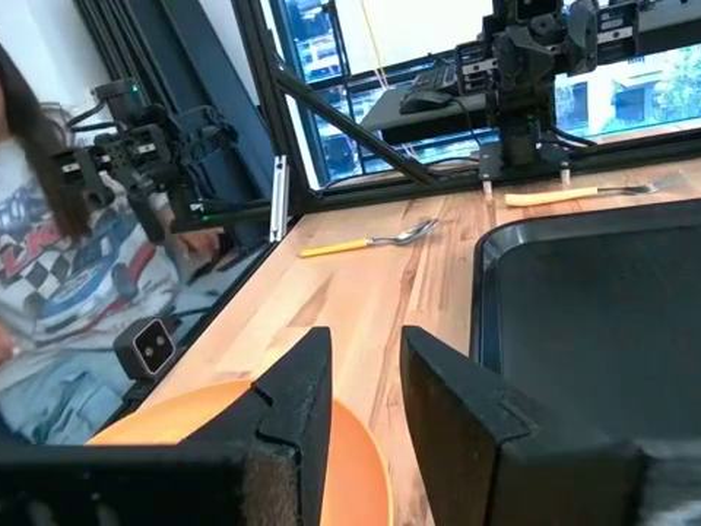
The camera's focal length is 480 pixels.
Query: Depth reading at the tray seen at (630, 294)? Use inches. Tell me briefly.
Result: About 15.9 in from the camera.
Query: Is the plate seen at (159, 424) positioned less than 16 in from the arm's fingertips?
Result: Yes
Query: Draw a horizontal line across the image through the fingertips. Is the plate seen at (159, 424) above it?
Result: No.
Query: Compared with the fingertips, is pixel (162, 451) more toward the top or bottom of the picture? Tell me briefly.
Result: Pixel (162, 451) is nearer the bottom of the picture than the fingertips.
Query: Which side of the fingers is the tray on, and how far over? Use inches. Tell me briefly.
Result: 9.8 in to the right or so.
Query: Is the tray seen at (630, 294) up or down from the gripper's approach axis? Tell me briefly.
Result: Go down.
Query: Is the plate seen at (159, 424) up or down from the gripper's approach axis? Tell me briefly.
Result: Move down.
